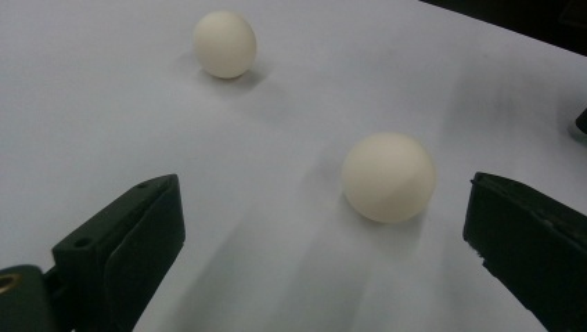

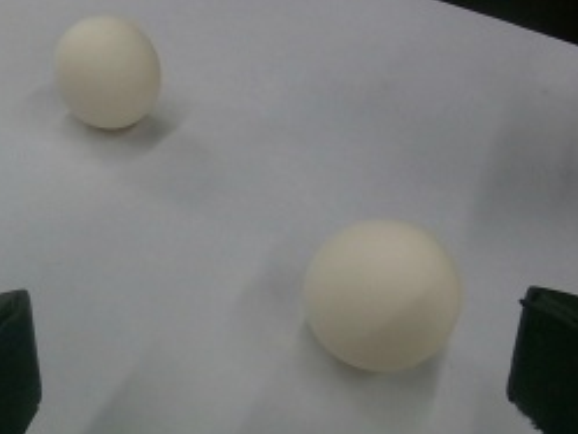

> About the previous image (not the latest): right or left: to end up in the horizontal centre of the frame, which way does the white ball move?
left
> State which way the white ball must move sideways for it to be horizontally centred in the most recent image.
left
